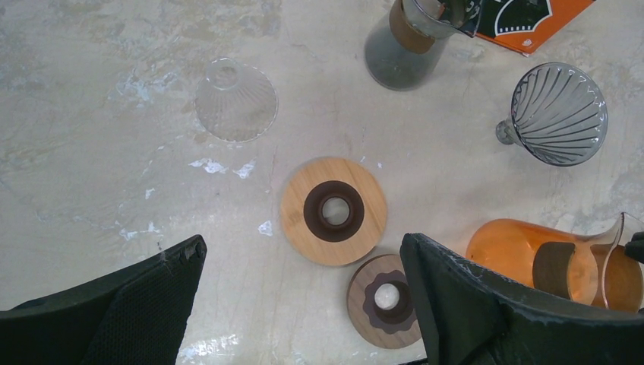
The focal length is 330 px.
Which direction and how far sideways to align the fingertips with the orange carafe at pixel 576,266?
Options: 0.19 m right | 0.19 m left
0.19 m right
The orange carafe at pixel 576,266 — how far ahead of the fingertips along the approach axis?
Options: 0.06 m | 0.01 m | 0.02 m | 0.04 m
0.04 m
